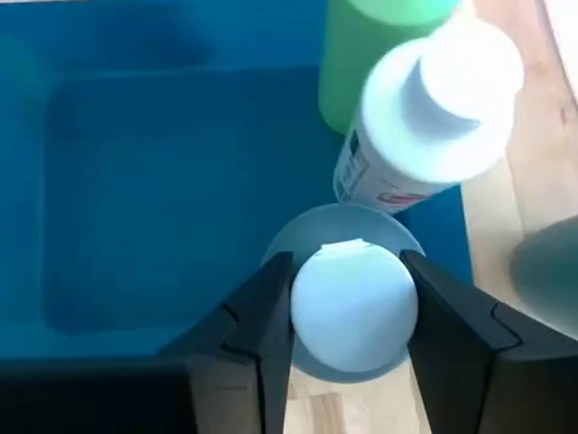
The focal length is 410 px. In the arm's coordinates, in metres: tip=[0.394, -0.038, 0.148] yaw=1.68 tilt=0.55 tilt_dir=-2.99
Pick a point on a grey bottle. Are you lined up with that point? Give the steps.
Grey bottle: at (353, 310)
Where the gripper would land: (356, 272)
Error right in the image: about -0.002 m
Error up in the image: about -0.009 m
Image right, in the arm's axes = (cos(yaw), sin(yaw)) = (cos(1.68), sin(1.68)) = (-0.109, 0.994)
Image up, in the arm's axes = (-sin(yaw), cos(yaw)) = (-0.994, -0.109)
Move = error right * image right + error up * image up = -0.002 * (-0.109, 0.994) + (-0.009) * (-0.994, -0.109) = (0.009, -0.001) m
Target = tip + move = (0.394, -0.038) + (0.009, -0.001) = (0.403, -0.039) m
Length of the move = sqrt(0.009^2 + (-0.001)^2) = 0.009 m
Lined up (within 0.02 m)? 0.009 < 0.02, so yes
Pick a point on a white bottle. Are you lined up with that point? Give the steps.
White bottle: at (432, 118)
Where the gripper would land: (356, 272)
Error right in the image: about 0.022 m
Error up in the image: about 0.042 m
Image right, in the arm's axes = (cos(yaw), sin(yaw)) = (cos(1.68), sin(1.68)) = (-0.109, 0.994)
Image up, in the arm's axes = (-sin(yaw), cos(yaw)) = (-0.994, -0.109)
Move = error right * image right + error up * image up = 0.022 * (-0.109, 0.994) + 0.042 * (-0.994, -0.109) = (-0.044, 0.017) m
Target = tip + move = (0.394, -0.038) + (-0.044, 0.017) = (0.350, -0.021) m
Length of the move = sqrt((-0.044)^2 + 0.017^2) = 0.047 m
Lined up (within 0.02 m)? 0.047 >= 0.02, so no
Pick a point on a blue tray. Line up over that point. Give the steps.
Blue tray: at (104, 206)
Where the gripper would land: (356, 272)
Error right in the image: about -0.149 m
Error up in the image: about 0.044 m
Image right, in the arm's axes = (cos(yaw), sin(yaw)) = (cos(1.68), sin(1.68)) = (-0.109, 0.994)
Image up, in the arm's axes = (-sin(yaw), cos(yaw)) = (-0.994, -0.109)
Move = error right * image right + error up * image up = -0.149 * (-0.109, 0.994) + 0.044 * (-0.994, -0.109) = (-0.027, -0.153) m
Target = tip + move = (0.394, -0.038) + (-0.027, -0.153) = (0.367, -0.191) m
Length of the move = sqrt((-0.027)^2 + (-0.153)^2) = 0.155 m
Lined up to begin with (within 0.02 m)? 0.155 >= 0.02, so no
